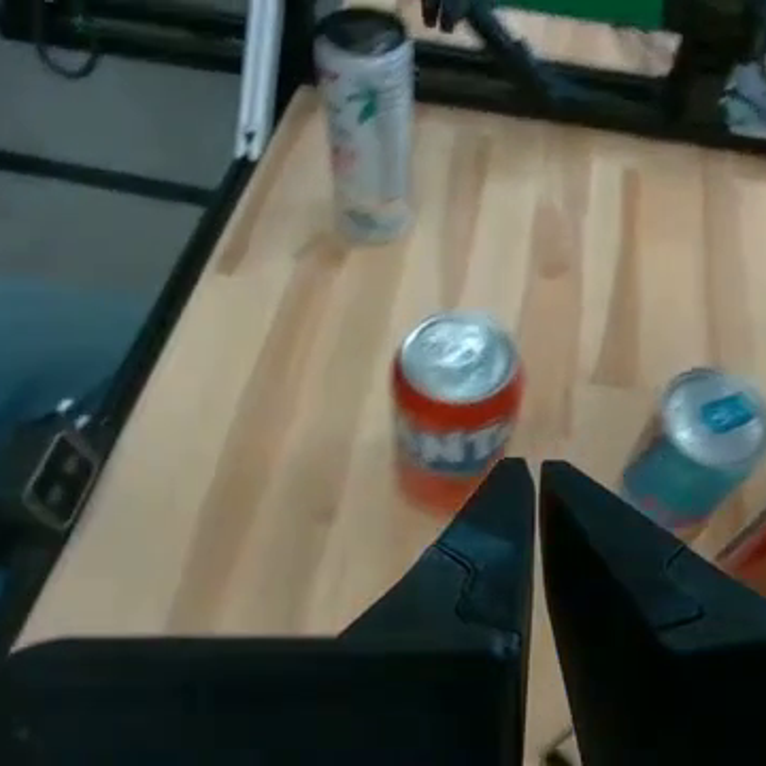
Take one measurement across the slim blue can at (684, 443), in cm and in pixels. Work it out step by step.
True size ~ 4.6 cm
Edge pixels: (650, 425), (748, 477)
Size in pixels = sqrt((748 - 650)**2 + (477 - 425)**2) = 111 px
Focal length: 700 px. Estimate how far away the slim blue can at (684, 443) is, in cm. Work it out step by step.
Distance from the camera = focal length * true size / size in pixels = 700 * 4.6 / 111 = 29.0 cm
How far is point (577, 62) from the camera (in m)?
0.663
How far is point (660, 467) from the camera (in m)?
0.312
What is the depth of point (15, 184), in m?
1.735
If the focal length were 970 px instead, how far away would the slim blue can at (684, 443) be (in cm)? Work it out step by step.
Distance from the camera = focal length * true size / size in pixels = 970 * 4.6 / 111 = 40.2 cm
